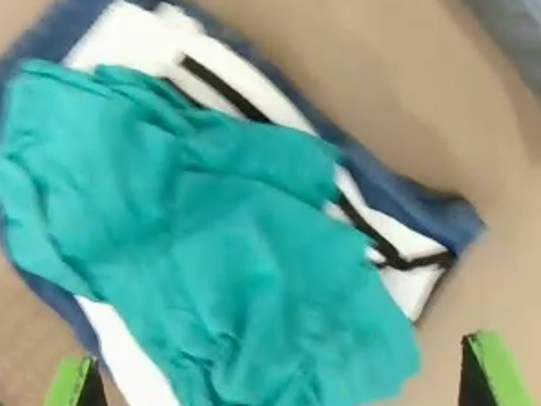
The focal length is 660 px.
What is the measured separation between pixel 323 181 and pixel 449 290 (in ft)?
0.479

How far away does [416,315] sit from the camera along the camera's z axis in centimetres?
41.2

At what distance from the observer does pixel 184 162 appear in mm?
352

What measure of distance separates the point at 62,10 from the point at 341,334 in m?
0.249

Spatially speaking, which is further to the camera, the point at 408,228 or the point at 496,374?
the point at 408,228

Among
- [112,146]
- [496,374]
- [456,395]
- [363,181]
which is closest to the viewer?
[496,374]

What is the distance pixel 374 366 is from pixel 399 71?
18.5 cm

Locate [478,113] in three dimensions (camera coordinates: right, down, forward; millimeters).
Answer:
(137, -57, 415)

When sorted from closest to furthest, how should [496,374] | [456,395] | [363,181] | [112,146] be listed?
[496,374], [112,146], [363,181], [456,395]

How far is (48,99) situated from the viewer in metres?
0.345

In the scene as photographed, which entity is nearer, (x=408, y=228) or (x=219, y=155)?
(x=219, y=155)

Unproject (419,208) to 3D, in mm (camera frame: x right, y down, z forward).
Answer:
(91, 4, 395)

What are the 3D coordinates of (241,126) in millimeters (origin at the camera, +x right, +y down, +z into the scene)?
(-16, -41, 351)

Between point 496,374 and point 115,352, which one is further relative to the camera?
point 115,352

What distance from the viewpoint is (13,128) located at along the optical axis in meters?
0.362

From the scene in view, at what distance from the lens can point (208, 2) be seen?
394 mm

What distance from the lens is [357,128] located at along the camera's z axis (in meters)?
0.417

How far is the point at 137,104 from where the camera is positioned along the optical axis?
13.41 inches

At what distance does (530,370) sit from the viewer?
0.468 metres

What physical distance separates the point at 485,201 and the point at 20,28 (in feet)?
1.084

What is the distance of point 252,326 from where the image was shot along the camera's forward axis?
365mm

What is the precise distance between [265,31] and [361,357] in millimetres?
208

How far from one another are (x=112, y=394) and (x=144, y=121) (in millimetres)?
229
